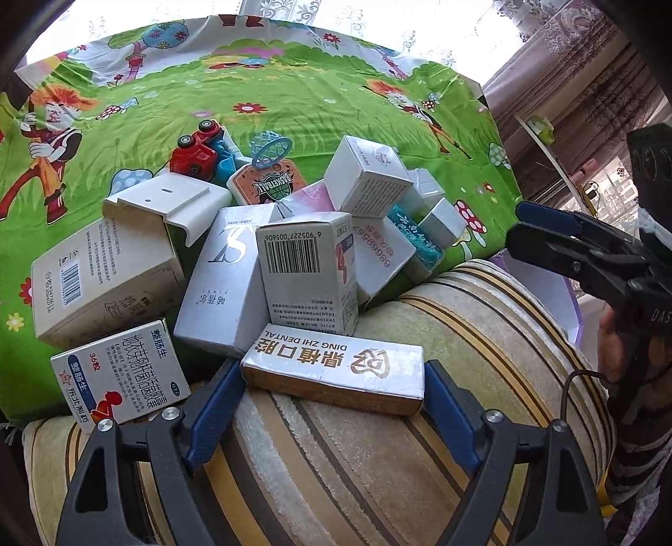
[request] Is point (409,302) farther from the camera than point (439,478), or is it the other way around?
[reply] point (409,302)
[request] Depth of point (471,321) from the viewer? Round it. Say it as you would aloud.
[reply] six inches
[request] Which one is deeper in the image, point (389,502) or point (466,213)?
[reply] point (466,213)
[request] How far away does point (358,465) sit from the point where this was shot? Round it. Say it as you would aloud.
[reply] three inches
